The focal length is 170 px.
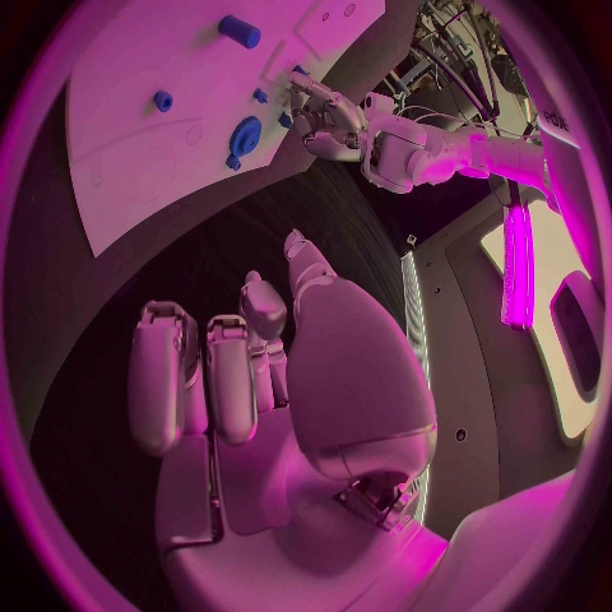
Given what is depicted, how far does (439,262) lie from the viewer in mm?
1808

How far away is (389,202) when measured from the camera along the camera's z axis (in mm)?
2090

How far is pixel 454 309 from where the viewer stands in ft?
4.341

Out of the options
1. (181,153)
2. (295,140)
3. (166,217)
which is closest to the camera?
(181,153)

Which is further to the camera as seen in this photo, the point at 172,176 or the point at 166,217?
the point at 166,217

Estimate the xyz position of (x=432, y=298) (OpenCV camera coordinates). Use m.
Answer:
(1.497, -0.065, 1.626)

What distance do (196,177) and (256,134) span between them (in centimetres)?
11.0

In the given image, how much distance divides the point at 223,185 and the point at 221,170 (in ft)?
0.213

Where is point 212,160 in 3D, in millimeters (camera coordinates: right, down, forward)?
(-136, -179, 207)

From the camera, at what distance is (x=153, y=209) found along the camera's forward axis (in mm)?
171

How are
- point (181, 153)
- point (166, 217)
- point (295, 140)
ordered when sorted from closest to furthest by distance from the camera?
point (181, 153) < point (166, 217) < point (295, 140)

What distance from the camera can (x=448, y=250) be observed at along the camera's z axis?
1761 mm

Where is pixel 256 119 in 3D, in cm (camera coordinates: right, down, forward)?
(-6.9, -23.3, 20.3)

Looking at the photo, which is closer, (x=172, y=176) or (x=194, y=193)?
(x=172, y=176)

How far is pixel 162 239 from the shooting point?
238 millimetres

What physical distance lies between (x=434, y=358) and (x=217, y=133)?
5.936 ft

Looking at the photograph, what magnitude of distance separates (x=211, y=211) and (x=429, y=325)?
1.951 m

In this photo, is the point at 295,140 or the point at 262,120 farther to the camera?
the point at 295,140

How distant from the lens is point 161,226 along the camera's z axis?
0.216m

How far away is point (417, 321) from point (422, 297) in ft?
1.012

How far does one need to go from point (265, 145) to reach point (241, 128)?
0.122 m

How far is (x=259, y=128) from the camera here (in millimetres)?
217

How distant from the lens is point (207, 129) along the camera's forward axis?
0.153 metres
